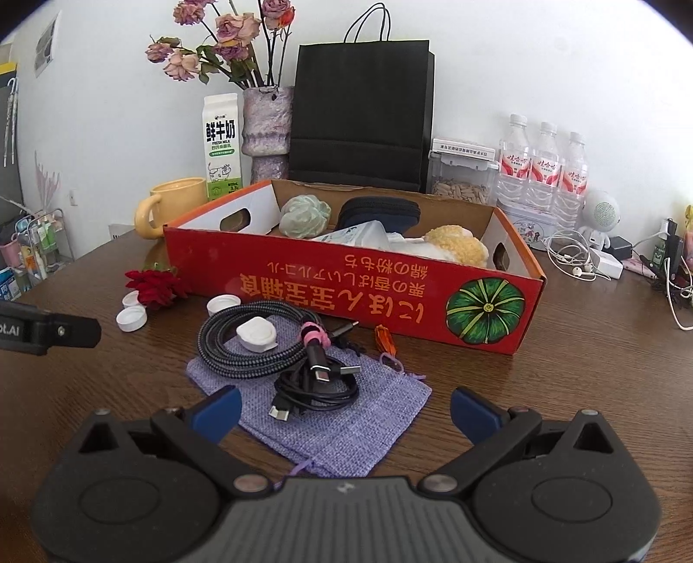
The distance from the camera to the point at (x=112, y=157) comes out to 86.8cm.
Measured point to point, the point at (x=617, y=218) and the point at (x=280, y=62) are 76.8cm apart.
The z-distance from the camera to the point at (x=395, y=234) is 28.7cm.
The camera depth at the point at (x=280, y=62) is 54.4cm.
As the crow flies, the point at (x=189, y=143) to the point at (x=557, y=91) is 91.1cm.
